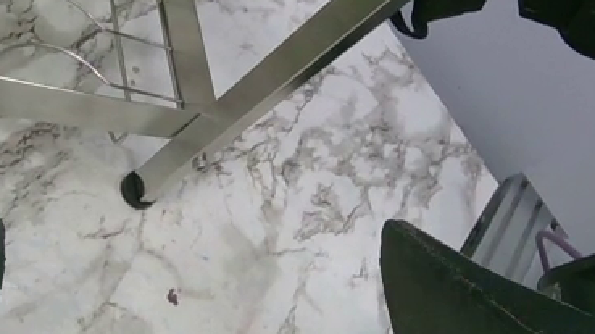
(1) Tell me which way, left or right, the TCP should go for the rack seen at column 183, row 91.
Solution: left
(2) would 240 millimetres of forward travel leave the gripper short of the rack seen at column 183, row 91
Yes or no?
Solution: No
